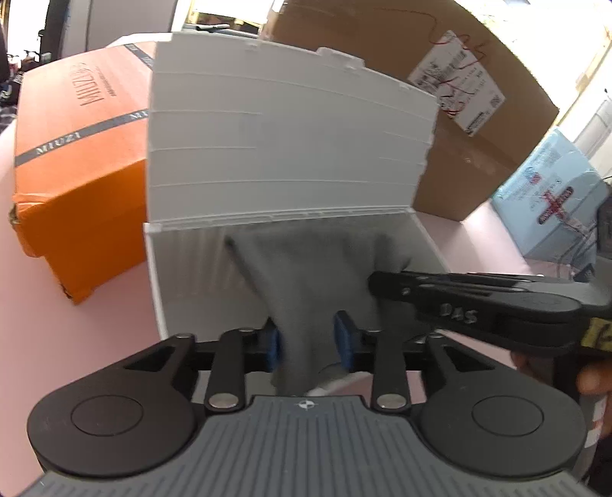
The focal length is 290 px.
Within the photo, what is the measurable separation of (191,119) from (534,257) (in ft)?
2.448

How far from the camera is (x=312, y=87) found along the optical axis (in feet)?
0.451

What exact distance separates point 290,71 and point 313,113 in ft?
0.091

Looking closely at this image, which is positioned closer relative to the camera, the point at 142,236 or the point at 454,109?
the point at 142,236

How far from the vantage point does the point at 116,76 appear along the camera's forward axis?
195 mm

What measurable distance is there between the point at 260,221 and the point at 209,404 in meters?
0.118

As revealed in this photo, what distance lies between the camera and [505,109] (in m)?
0.265

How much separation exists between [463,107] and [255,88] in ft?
0.869

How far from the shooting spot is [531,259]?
1.777 ft

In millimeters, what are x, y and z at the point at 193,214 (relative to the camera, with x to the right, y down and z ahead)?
(-61, -19, 144)

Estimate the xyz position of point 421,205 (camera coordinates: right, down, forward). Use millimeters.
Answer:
(175, -68, 410)

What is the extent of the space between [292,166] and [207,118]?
57 mm

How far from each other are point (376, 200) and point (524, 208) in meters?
0.549

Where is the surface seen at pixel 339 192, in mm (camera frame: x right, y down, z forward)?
(21, -37, 185)

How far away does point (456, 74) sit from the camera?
0.763 ft

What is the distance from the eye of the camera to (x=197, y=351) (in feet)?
0.292

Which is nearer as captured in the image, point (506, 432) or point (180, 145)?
point (506, 432)

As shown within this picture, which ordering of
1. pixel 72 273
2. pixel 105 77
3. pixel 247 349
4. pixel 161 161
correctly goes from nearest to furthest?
pixel 247 349 < pixel 161 161 < pixel 72 273 < pixel 105 77

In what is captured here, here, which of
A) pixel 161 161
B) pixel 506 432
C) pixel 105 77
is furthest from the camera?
pixel 105 77

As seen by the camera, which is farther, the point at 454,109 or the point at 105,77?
the point at 454,109

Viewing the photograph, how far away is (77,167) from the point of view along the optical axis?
0.125 m

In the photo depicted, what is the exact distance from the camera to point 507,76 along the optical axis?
8.95 inches

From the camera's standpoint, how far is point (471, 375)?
0.063 meters
